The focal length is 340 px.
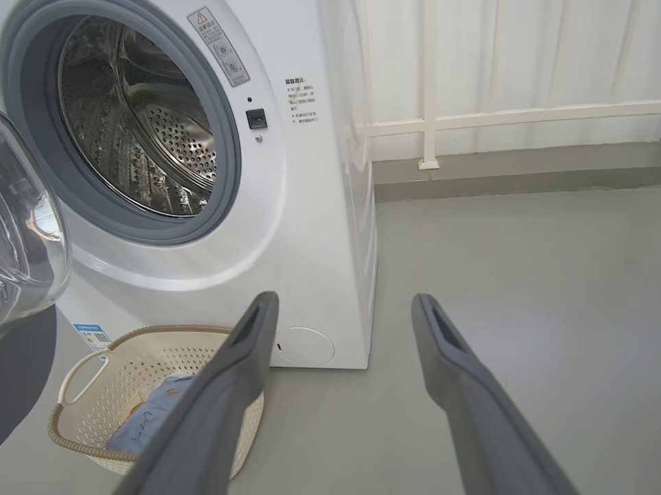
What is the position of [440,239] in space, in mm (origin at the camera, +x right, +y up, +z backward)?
(313, 23, -970)

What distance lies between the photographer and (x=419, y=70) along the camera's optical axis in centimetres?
111.8

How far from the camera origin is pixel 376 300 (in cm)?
79.5

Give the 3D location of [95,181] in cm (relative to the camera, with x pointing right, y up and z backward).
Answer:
(-38.0, 10.6, -54.5)

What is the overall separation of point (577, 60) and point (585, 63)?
0.029 meters

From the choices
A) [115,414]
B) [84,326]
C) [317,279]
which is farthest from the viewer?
[84,326]

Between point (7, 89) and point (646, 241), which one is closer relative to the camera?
point (7, 89)

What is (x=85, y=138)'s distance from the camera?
54.5cm

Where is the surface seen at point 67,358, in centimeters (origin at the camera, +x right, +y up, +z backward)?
(-60.7, -25.7, -77.3)

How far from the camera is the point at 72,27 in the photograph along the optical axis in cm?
40.0

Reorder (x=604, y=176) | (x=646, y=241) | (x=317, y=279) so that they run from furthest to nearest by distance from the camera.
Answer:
(x=604, y=176)
(x=646, y=241)
(x=317, y=279)

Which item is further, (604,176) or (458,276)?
(604,176)

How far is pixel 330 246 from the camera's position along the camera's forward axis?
0.462 meters

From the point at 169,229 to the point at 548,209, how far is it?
3.415 ft

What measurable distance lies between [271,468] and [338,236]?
14.37 inches

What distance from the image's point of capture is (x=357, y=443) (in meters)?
0.521

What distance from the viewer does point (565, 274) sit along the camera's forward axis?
2.519 feet

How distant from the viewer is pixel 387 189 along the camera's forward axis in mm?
1192

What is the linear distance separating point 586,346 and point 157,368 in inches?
31.02

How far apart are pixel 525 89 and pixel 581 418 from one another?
3.380 ft

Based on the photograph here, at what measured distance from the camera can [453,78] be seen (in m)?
1.131

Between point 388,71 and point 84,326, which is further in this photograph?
point 388,71

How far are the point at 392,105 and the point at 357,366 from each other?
94.2 centimetres
